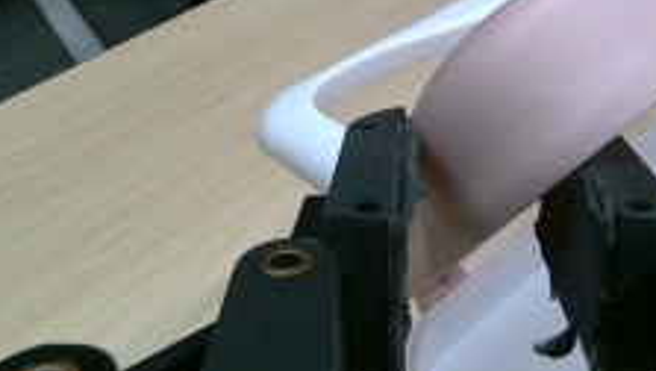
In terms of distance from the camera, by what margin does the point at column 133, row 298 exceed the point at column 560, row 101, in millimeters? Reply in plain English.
It's 324 mm farther away.

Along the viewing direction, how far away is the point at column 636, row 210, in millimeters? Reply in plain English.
74 mm from the camera.

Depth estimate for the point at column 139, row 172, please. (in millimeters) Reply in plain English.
Looks like 456 mm.

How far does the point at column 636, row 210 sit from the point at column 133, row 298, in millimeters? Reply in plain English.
My estimate is 360 mm.

